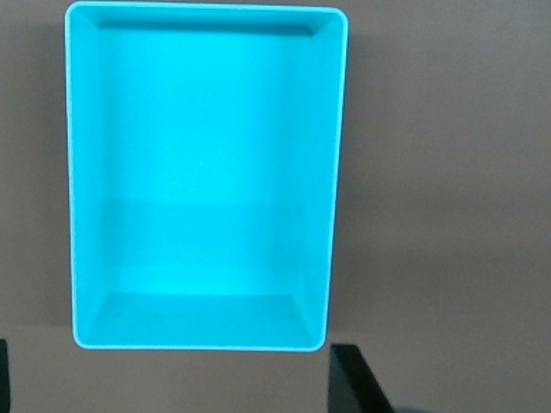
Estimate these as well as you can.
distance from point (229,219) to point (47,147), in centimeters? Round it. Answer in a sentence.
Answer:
Point (229,219) and point (47,147) sit about 21 centimeters from each other.
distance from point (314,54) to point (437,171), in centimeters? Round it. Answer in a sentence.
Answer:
Point (314,54) and point (437,171) sit about 19 centimeters from each other.
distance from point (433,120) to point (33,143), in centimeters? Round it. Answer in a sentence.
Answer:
Point (433,120) and point (33,143) sit about 42 centimeters from each other.
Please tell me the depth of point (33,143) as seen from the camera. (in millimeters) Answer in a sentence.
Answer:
From the viewpoint of this photo, point (33,143) is 547 millimeters away.
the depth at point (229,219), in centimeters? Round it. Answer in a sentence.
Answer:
Relative to the camera, point (229,219) sits at a depth of 59 centimeters.
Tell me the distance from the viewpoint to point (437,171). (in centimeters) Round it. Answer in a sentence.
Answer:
Relative to the camera, point (437,171) sits at a depth of 61 centimeters.
